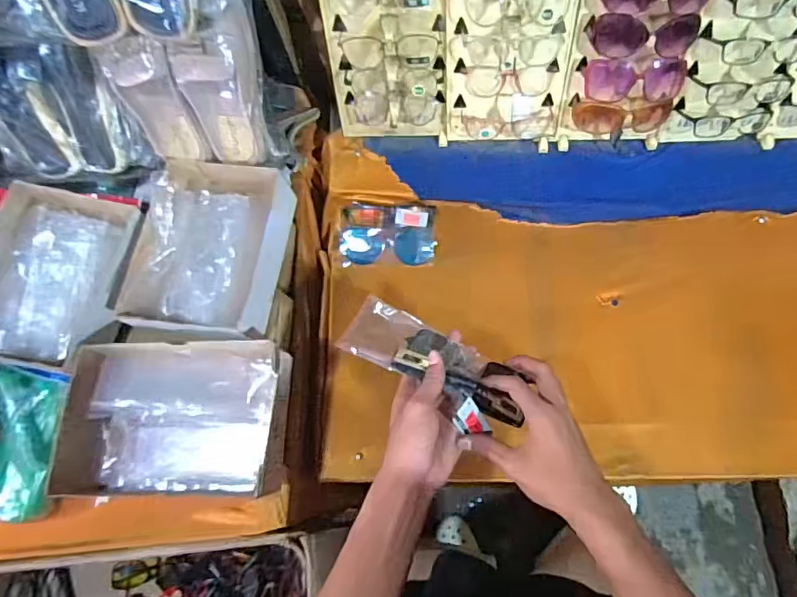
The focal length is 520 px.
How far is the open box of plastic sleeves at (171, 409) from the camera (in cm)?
60.5
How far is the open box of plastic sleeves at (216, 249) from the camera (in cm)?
67.7
